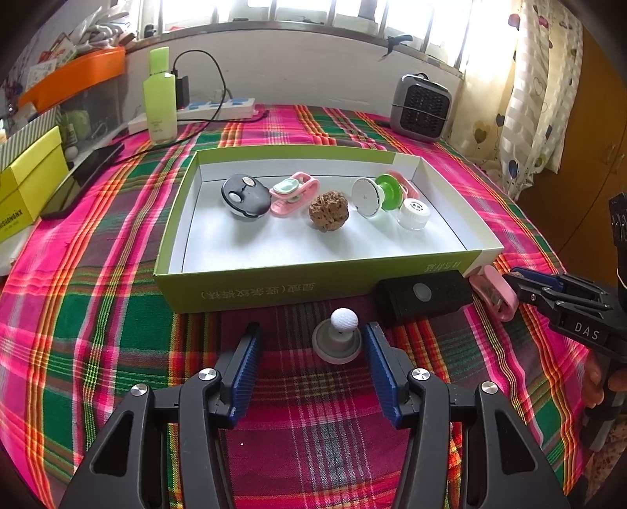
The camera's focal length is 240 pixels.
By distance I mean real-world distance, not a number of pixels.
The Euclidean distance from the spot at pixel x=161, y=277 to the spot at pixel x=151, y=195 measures 0.15 metres.
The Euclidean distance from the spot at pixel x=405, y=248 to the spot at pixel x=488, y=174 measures 0.66 metres.
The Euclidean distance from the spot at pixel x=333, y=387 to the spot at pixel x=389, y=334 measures 0.05 metres.
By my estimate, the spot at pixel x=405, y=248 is 0.18 metres from the camera.
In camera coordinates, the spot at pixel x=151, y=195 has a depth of 0.19 metres.
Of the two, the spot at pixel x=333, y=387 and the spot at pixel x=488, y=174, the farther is the spot at pixel x=488, y=174.
